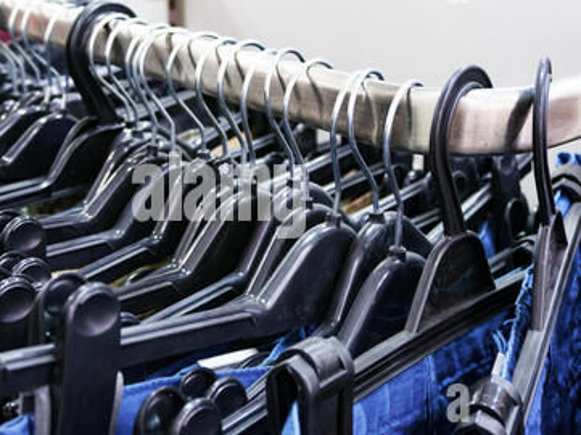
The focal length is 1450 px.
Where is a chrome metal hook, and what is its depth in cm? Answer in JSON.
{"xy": [388, 153], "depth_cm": 71.1}
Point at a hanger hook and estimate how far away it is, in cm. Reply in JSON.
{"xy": [441, 144], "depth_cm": 68.6}
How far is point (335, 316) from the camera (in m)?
0.758
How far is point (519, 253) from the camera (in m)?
0.852
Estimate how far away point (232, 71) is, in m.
0.812
